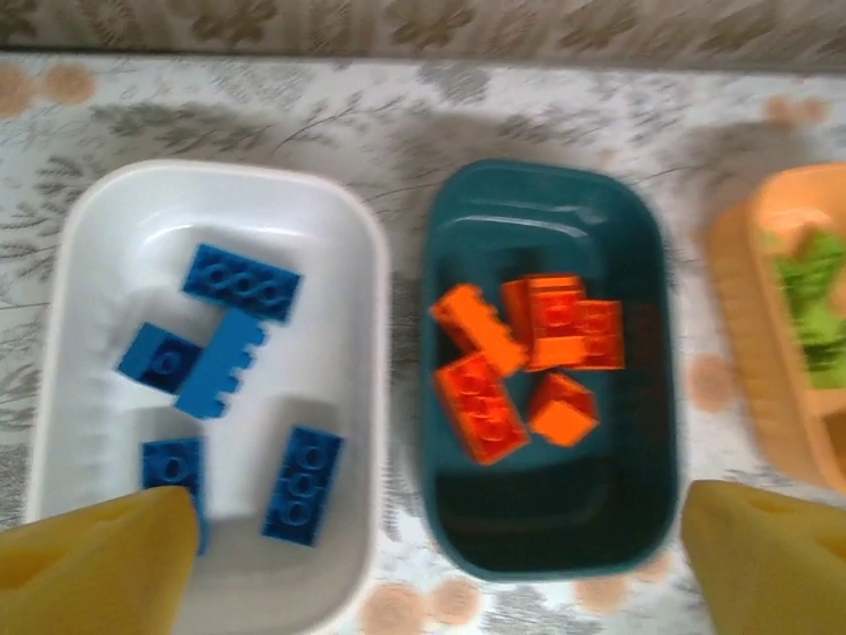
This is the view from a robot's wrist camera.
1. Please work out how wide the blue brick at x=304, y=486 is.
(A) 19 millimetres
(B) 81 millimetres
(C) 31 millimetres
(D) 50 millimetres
(C) 31 millimetres
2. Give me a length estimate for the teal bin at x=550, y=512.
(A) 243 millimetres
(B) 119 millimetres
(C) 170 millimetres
(A) 243 millimetres
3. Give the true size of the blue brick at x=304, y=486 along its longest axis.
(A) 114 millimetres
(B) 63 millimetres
(B) 63 millimetres
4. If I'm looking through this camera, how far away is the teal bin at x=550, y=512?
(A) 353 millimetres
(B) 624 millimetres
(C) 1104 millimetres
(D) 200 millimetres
(A) 353 millimetres
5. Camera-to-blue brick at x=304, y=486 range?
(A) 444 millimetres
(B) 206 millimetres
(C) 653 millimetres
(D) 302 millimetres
(D) 302 millimetres
